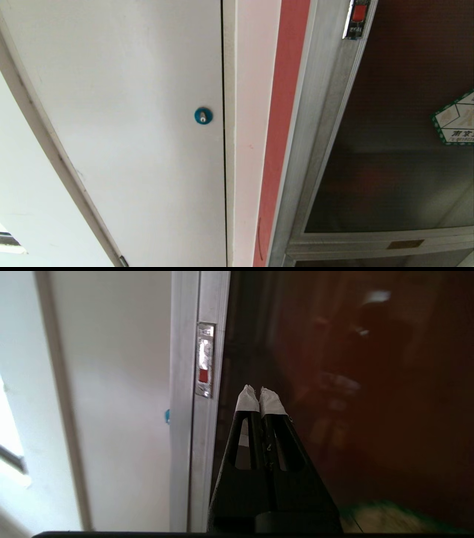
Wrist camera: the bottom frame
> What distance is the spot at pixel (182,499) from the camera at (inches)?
14.4 inches.
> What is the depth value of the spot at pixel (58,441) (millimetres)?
873 millimetres.
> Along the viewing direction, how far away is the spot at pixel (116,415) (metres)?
0.710 metres.
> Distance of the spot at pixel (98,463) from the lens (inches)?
33.3 inches.
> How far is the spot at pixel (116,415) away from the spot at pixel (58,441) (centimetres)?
35.8 centimetres.
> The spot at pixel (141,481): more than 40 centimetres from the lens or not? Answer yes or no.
Yes.
